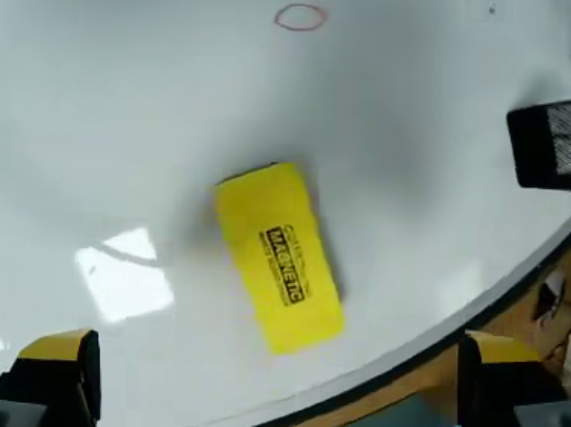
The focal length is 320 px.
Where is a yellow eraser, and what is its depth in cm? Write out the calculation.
Location: (265, 215)
Endpoints: (240, 272), (321, 245)
Apparent span = √((321 - 240)² + (272 - 245)²) = 85 px
Real span ≈ 4.6 cm
Depth = focal length × real span / apparent span = 320 × 4.6 / 85 = 17.3 cm
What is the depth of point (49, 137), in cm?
16.7
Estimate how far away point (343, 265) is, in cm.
20.7
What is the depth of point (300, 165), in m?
0.198
